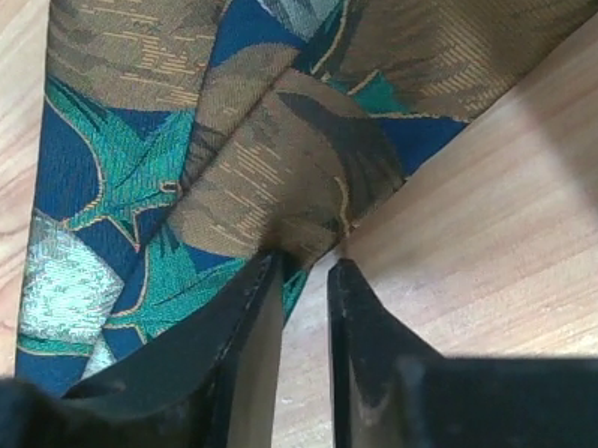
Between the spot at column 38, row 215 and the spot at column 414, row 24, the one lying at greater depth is the spot at column 38, row 215.
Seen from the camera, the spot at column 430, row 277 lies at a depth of 14.8 centimeters.
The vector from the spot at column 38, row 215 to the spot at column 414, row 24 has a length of 10.3 centimeters.
